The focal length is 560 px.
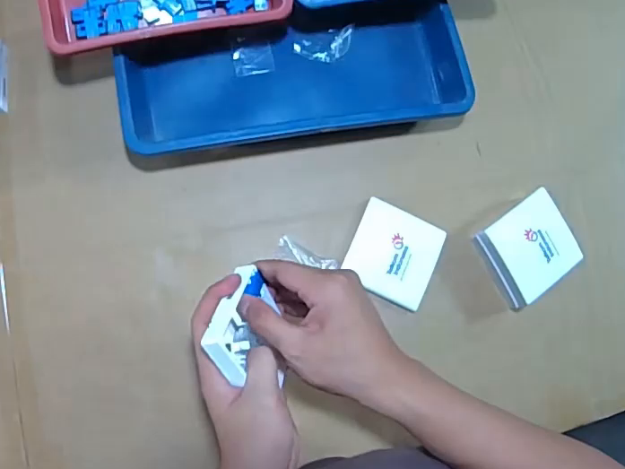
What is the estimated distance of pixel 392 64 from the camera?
569mm

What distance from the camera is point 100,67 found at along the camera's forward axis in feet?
1.790

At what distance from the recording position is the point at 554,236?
0.524 meters

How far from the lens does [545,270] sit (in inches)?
20.41

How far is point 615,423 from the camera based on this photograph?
0.547 metres

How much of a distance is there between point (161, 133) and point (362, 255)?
22.9 cm

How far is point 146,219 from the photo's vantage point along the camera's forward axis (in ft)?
1.742

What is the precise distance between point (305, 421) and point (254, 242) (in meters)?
0.176

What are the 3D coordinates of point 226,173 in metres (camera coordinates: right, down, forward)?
(-0.085, -0.061, 0.545)

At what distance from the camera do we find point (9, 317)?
497mm

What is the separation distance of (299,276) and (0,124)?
1.239ft

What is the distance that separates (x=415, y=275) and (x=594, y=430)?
28.7 centimetres

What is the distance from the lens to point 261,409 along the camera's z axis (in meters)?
0.374

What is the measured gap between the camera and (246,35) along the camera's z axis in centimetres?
56.1

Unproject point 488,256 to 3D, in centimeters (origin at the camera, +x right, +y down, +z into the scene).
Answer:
(17.7, 2.0, 53.2)

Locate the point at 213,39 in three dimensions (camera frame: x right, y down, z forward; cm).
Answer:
(-9.7, -20.4, 54.8)

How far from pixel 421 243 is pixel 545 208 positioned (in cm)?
13.6
